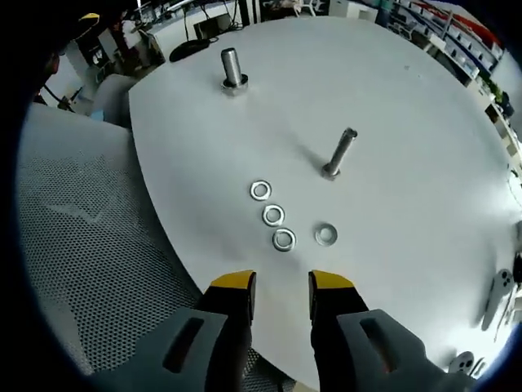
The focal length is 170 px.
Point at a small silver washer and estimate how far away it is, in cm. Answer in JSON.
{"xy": [281, 232], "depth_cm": 13.6}
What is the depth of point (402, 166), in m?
0.152
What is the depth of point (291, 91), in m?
0.191
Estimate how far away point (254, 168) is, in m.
0.156
